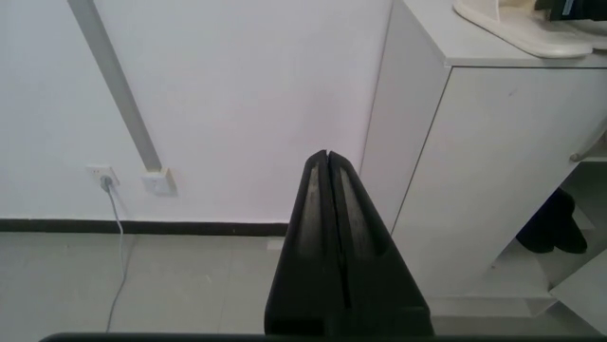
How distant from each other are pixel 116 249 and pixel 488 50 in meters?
1.13

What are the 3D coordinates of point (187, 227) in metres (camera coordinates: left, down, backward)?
(0.379, 0.175, -1.026)

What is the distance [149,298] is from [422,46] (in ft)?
3.15

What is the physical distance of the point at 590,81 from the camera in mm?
362

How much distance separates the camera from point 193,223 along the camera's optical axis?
1.01m

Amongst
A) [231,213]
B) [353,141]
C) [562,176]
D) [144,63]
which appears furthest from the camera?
[231,213]

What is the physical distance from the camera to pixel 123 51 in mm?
633

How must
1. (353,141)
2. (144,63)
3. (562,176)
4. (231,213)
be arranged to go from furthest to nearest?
(231,213) → (353,141) → (144,63) → (562,176)

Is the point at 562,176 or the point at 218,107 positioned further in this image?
the point at 218,107

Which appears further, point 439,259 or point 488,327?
point 488,327

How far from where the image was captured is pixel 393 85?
0.55 m

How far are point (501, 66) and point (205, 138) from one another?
63.6 centimetres

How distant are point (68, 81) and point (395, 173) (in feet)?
2.33

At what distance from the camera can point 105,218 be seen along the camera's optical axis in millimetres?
1013

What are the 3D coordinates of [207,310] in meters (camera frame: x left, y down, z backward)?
(0.276, 0.392, -0.901)

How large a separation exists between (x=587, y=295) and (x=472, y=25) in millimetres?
736

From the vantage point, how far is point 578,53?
0.33 metres

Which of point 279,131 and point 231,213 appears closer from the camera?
point 279,131

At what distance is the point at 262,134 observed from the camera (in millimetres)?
773

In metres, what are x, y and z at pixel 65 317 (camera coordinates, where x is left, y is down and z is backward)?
(0.678, 0.411, -0.890)

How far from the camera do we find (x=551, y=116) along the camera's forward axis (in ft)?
1.30

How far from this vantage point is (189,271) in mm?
977

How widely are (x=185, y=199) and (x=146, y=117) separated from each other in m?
0.30
